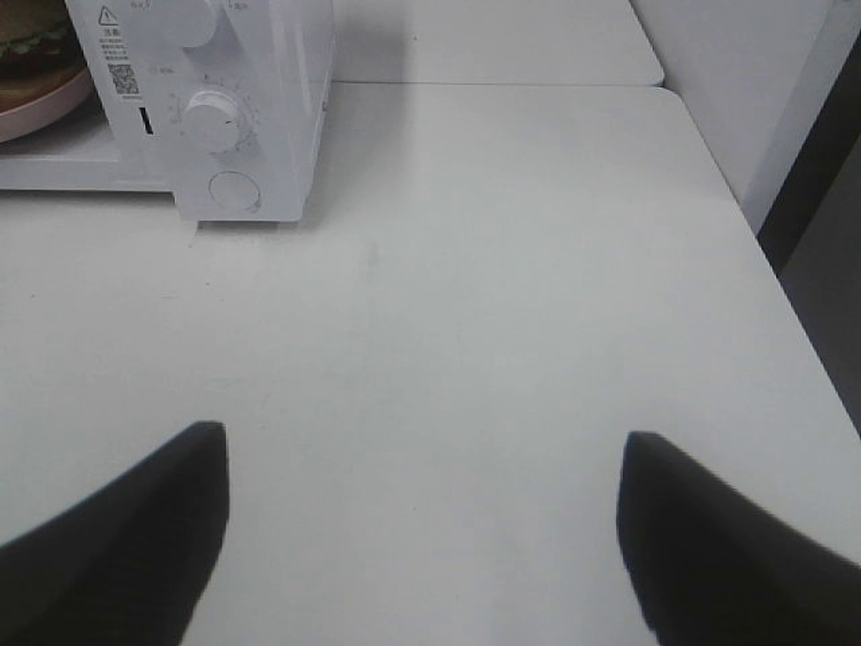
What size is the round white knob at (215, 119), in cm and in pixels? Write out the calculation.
Real span: about 3.9 cm
Edges: (193, 142), (234, 101)
Span in the image = sqrt((234 - 193)^2 + (142 - 101)^2) = 58 px
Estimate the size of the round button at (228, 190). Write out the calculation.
Real span: about 3.5 cm
Edges: (209, 189), (259, 192)
Span in the image = sqrt((259 - 209)^2 + (192 - 189)^2) = 50 px
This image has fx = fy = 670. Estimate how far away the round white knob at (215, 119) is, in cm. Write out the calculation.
Depth = focal length * real span / span in the image = 670 * 3.9 / 58 = 45.1 cm
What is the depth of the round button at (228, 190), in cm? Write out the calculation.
Depth = focal length * real span / span in the image = 670 * 3.5 / 50 = 46.9 cm
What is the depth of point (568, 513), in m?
0.37
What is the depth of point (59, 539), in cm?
8.0
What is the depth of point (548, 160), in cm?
59.3
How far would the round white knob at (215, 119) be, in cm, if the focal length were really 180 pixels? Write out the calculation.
Depth = focal length * real span / span in the image = 180 * 3.9 / 58 = 12.1 cm
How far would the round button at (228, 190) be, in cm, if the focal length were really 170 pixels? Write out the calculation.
Depth = focal length * real span / span in the image = 170 * 3.5 / 50 = 11.9 cm
